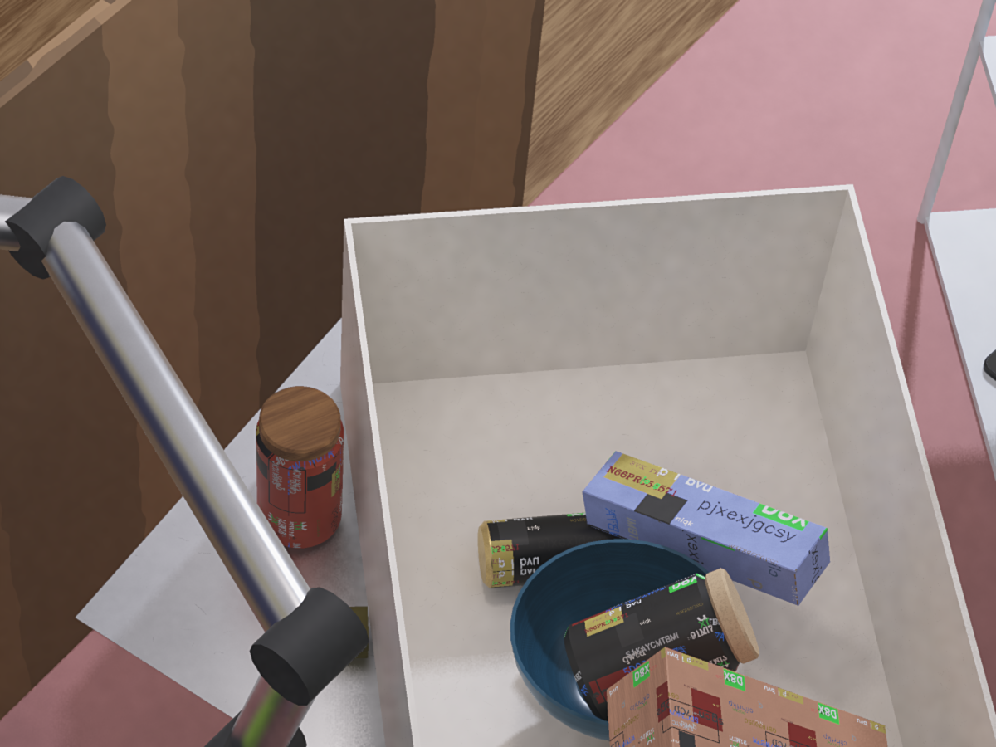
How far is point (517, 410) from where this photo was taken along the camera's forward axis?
2250 mm

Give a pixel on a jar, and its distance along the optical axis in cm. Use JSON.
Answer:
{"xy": [656, 625], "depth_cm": 194.6}

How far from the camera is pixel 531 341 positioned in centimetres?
223.7

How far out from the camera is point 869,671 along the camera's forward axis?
6.979 ft

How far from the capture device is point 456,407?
224.7 cm

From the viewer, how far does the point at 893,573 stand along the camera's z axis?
208.0cm

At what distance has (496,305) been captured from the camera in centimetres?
219.0

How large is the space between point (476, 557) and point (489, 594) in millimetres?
36

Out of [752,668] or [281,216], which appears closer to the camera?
[752,668]

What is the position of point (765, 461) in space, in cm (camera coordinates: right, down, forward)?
(22.0, 7.3, 223.5)

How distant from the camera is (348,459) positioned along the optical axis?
2.215 meters

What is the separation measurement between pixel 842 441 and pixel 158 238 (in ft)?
2.454

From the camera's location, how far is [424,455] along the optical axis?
221.8 centimetres

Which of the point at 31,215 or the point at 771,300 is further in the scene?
the point at 771,300

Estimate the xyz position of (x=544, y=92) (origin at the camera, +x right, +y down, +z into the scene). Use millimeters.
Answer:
(60, -361, 3489)

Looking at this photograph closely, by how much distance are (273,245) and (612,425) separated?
68.8 cm

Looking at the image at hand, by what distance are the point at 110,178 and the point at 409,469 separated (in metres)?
0.452

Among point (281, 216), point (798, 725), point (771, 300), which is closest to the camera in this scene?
point (798, 725)
